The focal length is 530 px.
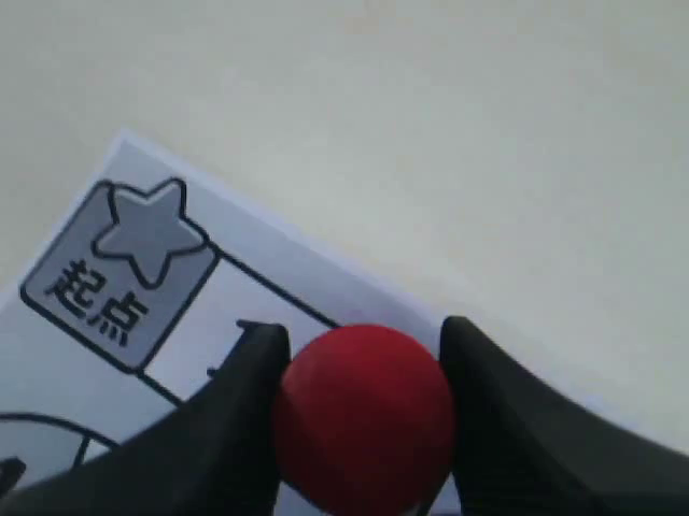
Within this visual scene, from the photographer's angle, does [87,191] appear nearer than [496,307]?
No

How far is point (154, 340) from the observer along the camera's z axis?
167 millimetres

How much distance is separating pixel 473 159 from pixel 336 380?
10.1 centimetres

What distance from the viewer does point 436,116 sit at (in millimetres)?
174

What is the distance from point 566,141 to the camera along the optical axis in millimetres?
167

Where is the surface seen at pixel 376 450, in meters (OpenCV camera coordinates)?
(0.005, 0.036, 0.089)

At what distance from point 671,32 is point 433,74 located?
3.02 inches

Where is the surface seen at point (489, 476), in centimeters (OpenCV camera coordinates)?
(2.3, 3.8, 8.4)

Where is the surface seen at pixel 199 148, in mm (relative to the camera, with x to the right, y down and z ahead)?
(-49, -30, 180)

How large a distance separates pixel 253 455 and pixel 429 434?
0.029 m

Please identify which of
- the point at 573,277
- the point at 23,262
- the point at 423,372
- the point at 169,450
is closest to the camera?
the point at 169,450

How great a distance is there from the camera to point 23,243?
179mm

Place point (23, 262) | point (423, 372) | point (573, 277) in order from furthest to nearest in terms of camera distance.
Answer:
point (23, 262) > point (573, 277) > point (423, 372)

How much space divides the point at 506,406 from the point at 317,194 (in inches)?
4.21

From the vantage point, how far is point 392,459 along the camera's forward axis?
8.9cm

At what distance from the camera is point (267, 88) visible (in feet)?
0.600

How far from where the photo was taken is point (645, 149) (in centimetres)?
16.4

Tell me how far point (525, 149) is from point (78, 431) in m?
0.163

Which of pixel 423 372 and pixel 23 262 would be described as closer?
pixel 423 372

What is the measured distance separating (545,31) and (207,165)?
0.396 feet

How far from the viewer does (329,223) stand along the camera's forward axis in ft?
0.555

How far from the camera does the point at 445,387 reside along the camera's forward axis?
96 millimetres

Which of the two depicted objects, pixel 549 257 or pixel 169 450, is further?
pixel 549 257
